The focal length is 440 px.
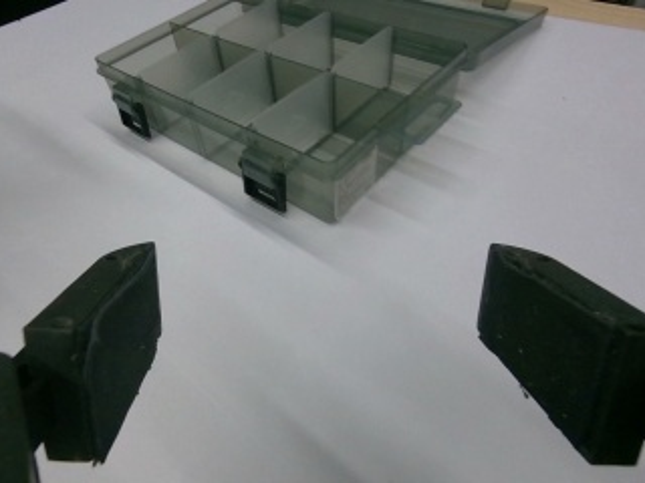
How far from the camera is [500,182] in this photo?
9.41 inches

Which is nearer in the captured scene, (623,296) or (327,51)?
(623,296)

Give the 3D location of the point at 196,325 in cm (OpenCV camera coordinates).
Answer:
(-5.5, 3.6, 18.7)

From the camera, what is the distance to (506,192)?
0.766 feet

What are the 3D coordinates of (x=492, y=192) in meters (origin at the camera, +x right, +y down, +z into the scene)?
(0.087, -0.025, 0.234)

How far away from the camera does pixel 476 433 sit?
0.514ft

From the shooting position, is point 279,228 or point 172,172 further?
point 172,172

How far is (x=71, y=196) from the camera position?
24.6 cm

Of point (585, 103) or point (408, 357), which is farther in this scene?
point (585, 103)

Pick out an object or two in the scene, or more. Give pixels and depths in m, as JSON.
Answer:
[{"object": "box", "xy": [299, 91], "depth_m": 0.227}]

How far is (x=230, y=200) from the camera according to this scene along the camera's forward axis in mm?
238

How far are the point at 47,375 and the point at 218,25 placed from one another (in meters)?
0.337

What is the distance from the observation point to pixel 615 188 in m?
0.233

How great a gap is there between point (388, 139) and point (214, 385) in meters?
0.142

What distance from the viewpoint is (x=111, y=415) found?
66mm

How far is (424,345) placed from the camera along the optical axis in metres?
0.179

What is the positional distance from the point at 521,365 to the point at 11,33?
53.1 centimetres
